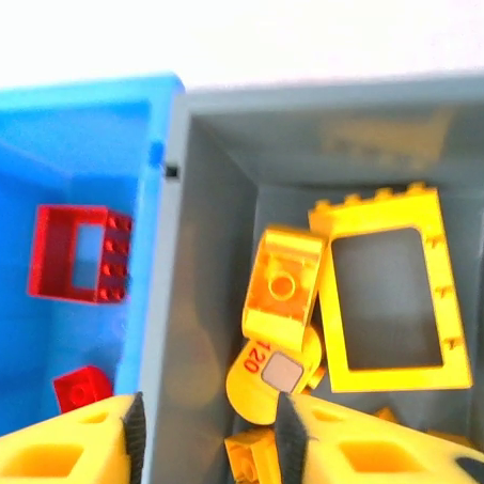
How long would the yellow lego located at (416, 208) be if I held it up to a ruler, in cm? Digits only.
9.7

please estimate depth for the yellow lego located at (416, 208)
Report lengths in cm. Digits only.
20.9

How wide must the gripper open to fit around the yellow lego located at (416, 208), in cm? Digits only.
6.3

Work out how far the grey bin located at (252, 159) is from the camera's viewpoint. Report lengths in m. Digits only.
0.218

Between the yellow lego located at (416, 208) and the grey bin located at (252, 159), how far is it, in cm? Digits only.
8.6

